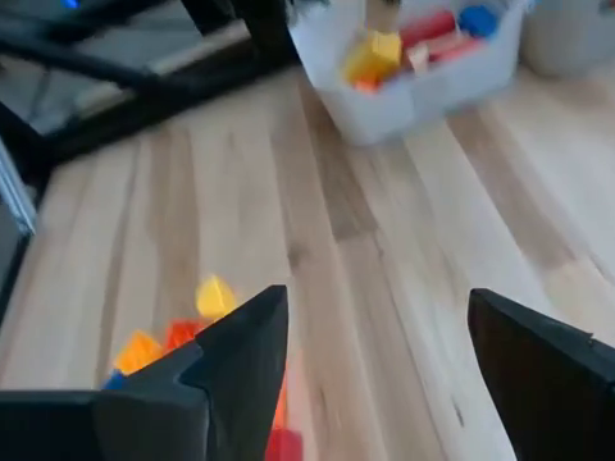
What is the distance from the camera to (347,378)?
11.21 inches

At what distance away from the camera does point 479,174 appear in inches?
13.26

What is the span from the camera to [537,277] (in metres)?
0.272

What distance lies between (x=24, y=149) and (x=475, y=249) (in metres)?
0.589

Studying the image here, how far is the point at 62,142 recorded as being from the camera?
60.7 cm

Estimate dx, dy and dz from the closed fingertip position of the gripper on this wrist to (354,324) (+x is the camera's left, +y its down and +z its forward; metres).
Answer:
(-0.015, 0.050, 0.198)

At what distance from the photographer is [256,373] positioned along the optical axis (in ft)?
0.257

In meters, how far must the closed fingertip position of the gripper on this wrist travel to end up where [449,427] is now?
0.181

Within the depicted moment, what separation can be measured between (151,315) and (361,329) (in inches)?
7.87

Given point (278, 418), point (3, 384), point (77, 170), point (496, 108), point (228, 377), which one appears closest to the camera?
point (228, 377)

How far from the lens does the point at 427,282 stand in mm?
302

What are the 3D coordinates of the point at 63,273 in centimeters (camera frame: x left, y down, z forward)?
(26.3, 4.7, 47.0)

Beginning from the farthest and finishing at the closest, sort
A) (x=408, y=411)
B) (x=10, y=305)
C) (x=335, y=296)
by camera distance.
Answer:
(x=10, y=305), (x=335, y=296), (x=408, y=411)

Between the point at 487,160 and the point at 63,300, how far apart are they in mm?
437

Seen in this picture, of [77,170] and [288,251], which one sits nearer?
[288,251]

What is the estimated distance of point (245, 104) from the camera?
53.0 centimetres

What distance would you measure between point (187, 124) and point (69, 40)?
0.420m

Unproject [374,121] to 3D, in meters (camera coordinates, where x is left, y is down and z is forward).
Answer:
(-0.062, -0.100, 0.376)

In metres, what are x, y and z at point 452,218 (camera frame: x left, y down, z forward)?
(-0.117, -0.010, 0.324)

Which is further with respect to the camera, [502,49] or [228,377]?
[502,49]

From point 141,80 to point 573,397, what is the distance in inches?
22.36

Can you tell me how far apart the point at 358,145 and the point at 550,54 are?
7.44 inches

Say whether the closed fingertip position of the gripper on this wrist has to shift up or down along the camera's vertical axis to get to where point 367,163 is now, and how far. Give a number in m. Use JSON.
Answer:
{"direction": "up", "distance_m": 0.083}

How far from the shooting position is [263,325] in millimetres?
82

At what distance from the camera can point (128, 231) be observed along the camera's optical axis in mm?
470

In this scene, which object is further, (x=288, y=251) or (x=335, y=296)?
(x=288, y=251)

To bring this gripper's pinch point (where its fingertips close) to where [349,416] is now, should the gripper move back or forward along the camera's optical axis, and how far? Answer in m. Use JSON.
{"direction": "forward", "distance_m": 0.163}
